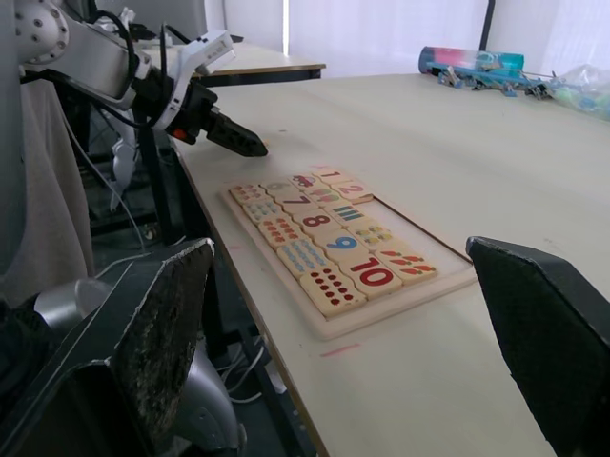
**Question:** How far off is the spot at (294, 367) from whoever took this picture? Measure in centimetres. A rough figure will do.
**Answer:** 18 centimetres

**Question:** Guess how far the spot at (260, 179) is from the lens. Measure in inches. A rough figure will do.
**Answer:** 15 inches

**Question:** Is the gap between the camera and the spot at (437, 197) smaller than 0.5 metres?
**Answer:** Yes

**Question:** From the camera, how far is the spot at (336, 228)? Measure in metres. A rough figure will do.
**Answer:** 0.29 metres

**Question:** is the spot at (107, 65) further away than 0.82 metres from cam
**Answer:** No

